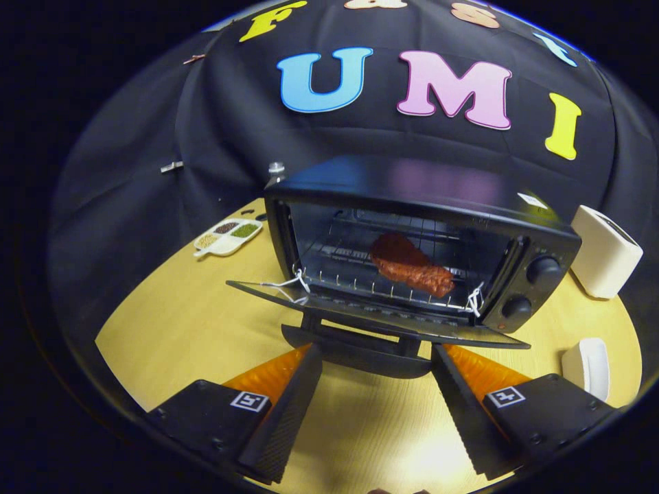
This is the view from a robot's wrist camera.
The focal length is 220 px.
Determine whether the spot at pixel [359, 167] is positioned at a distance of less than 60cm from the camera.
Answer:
Yep
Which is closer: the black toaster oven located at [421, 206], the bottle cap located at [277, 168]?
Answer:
The black toaster oven.
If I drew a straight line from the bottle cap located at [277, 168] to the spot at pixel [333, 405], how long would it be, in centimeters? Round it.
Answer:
Around 42cm.
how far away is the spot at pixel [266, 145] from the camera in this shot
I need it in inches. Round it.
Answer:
27in.
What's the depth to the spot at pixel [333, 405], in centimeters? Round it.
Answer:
About 18cm.
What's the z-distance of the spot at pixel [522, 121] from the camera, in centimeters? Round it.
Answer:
The spot at pixel [522, 121] sits about 39cm away.
